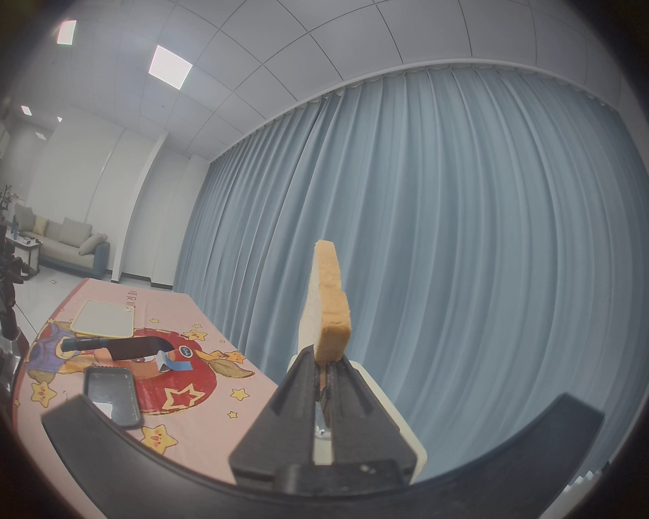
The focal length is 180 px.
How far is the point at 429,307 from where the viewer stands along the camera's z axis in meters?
0.619

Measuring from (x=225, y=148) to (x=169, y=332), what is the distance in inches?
135.47

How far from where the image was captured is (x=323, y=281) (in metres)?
0.087

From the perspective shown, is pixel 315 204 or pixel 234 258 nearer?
pixel 315 204

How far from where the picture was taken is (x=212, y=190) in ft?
8.280

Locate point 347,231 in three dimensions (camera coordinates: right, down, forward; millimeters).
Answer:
(122, -141, 912)

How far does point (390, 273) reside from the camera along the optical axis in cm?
73.9

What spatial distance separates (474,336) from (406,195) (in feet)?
2.188

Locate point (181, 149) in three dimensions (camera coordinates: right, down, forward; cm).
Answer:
(-297.0, -227.7, 264.1)

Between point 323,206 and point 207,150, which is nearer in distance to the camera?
point 323,206

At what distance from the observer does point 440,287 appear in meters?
0.611

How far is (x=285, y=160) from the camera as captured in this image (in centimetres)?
141.8

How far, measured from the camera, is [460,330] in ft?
1.774

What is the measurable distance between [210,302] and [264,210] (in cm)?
118.7

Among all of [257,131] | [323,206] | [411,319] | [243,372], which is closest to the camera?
[243,372]

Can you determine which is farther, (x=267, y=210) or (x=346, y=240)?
(x=267, y=210)

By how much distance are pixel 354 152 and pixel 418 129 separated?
414 millimetres

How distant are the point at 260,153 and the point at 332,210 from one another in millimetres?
1484

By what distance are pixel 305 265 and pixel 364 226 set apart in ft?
1.362

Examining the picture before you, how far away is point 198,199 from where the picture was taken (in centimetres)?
292.9

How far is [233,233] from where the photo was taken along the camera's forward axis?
5.401 ft

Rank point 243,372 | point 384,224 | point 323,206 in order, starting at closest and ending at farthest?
point 243,372 < point 384,224 < point 323,206

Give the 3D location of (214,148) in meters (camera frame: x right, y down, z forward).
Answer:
(-2.059, -2.080, 2.626)
